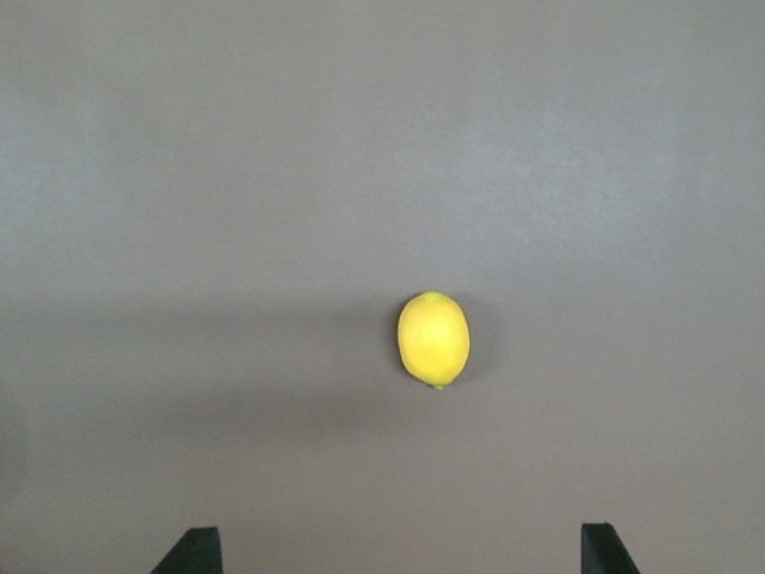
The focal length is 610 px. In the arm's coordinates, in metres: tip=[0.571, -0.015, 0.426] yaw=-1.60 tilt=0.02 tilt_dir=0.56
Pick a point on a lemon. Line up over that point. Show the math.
Lemon: pixel (433, 340)
Spot straight below the gripper: (430, 338)
Gap right in the picture ≈ 0.003 m
Gap up in the picture ≈ -0.002 m
Picture right, in the arm's axes = (cos(yaw), sin(yaw)) = (cos(-1.60), sin(-1.60)) = (-0.029, -1.000)
Picture up, in the arm's axes = (-sin(yaw), cos(yaw)) = (1.000, -0.029)
Move = gap right × picture right + gap up × picture up = 0.003 × (-0.029, -1.000) + (-0.002) × (1.000, -0.029) = (-0.002, -0.003) m
Target = tip + move = (0.571, -0.015) + (-0.002, -0.003) = (0.569, -0.018) m
Distance to move = √((-0.002)² + (-0.003)²) = 0.004 m
Lined up already (within 0.02 m)? 0.004 < 0.02, so yes
